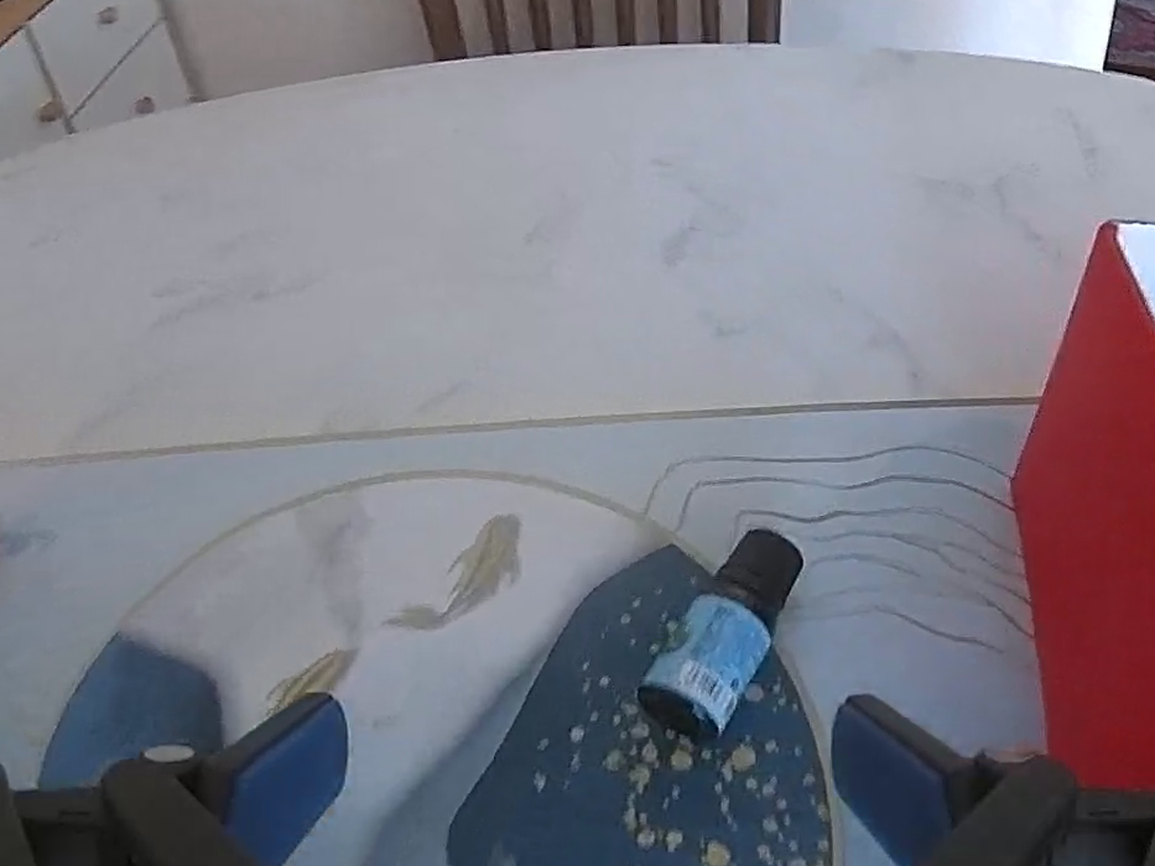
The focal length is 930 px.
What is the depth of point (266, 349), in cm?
37.1
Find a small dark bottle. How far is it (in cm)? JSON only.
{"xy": [691, 689], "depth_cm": 23.3}
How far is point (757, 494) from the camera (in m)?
0.299
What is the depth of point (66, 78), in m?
0.844
